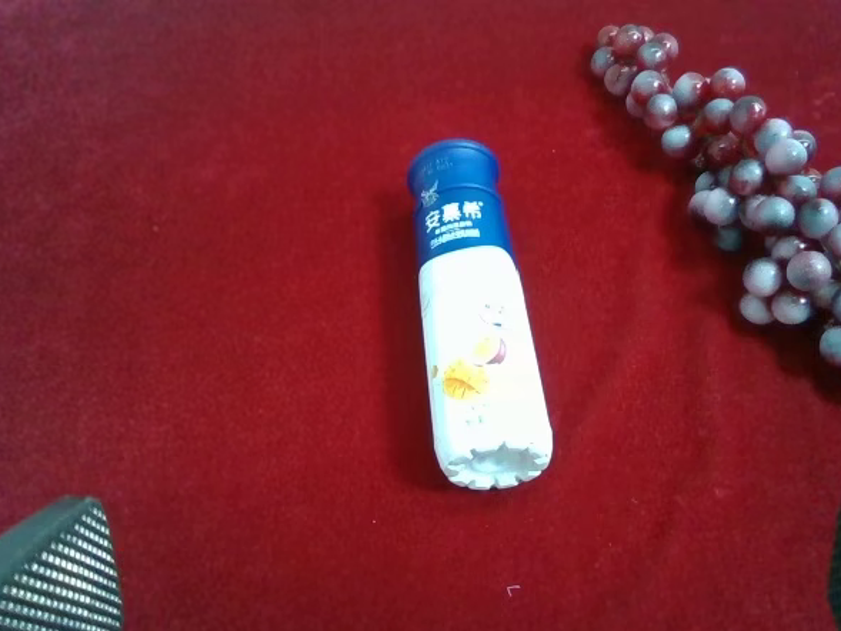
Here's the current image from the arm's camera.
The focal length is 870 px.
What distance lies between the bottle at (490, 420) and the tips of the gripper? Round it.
roughly 23 centimeters
